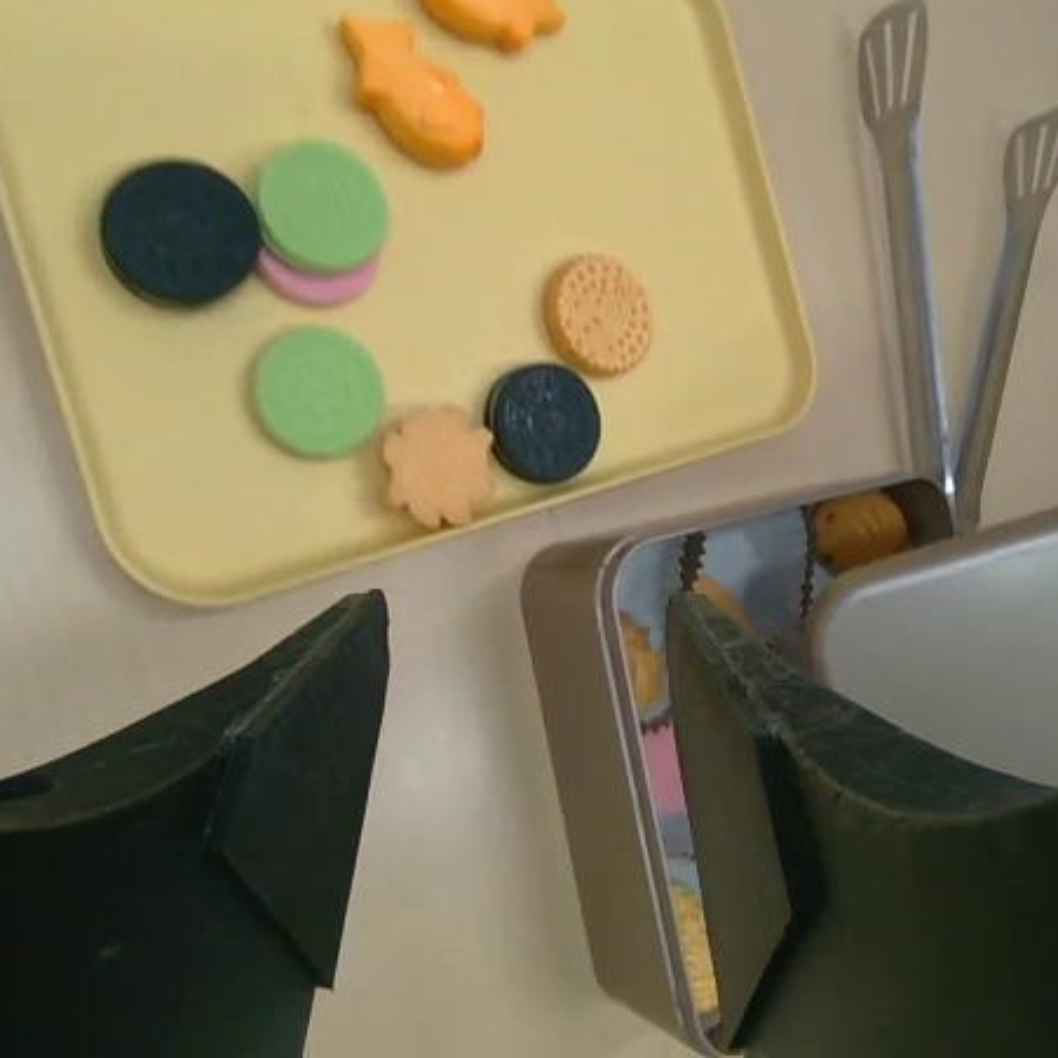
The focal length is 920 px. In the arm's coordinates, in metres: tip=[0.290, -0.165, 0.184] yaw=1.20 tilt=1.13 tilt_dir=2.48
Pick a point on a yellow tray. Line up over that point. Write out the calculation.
Yellow tray: at (116, 50)
Spot straight below the gripper: (273, 632)
Offset right in the image ≈ -0.059 m
Offset up in the image ≈ 0.180 m
Image right, in the arm's axes = (cos(yaw), sin(yaw)) = (cos(1.20), sin(1.20)) = (0.362, 0.932)
Image up, in the arm's axes = (-sin(yaw), cos(yaw)) = (-0.932, 0.362)
Move = offset right × image right + offset up × image up = -0.059 × (0.362, 0.932) + 0.180 × (-0.932, 0.362) = (-0.189, 0.010) m
New position = tip + move = (0.290, -0.165) + (-0.189, 0.010) = (0.101, -0.155) m
Length of the move = √((-0.189)² + 0.010²) = 0.189 m
Lined up before the move (within 0.02 m)? 0.189 ≥ 0.02, so no
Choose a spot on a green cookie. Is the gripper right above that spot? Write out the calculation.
Green cookie: at (317, 388)
Spot straight below the gripper: (273, 632)
Offset right in the image ≈ 0.009 m
Offset up in the image ≈ 0.080 m
Image right, in the arm's axes = (cos(yaw), sin(yaw)) = (cos(1.20), sin(1.20)) = (0.362, 0.932)
Image up, in the arm's axes = (-sin(yaw), cos(yaw)) = (-0.932, 0.362)
Move = offset right × image right + offset up × image up = 0.009 × (0.362, 0.932) + 0.080 × (-0.932, 0.362) = (-0.071, 0.037) m
New position = tip + move = (0.290, -0.165) + (-0.071, 0.037) = (0.219, -0.128) m
Length of the move = √((-0.071)² + 0.037²) = 0.080 m
Lined up (within 0.02 m)? 0.080 ≥ 0.02, so no
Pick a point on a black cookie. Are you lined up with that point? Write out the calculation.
Black cookie: at (184, 238)
Spot straight below the gripper: (273, 632)
Offset right in the image ≈ -0.037 m
Offset up in the image ≈ 0.118 m
Image right, in the arm's axes = (cos(yaw), sin(yaw)) = (cos(1.20), sin(1.20)) = (0.362, 0.932)
Image up, in the arm's axes = (-sin(yaw), cos(yaw)) = (-0.932, 0.362)
Move = offset right × image right + offset up × image up = -0.037 × (0.362, 0.932) + 0.118 × (-0.932, 0.362) = (-0.123, 0.008) m
New position = tip + move = (0.290, -0.165) + (-0.123, 0.008) = (0.167, -0.157) m
Length of the move = √((-0.123)² + 0.008²) = 0.123 m
Lined up (within 0.02 m)? 0.123 ≥ 0.02, so no
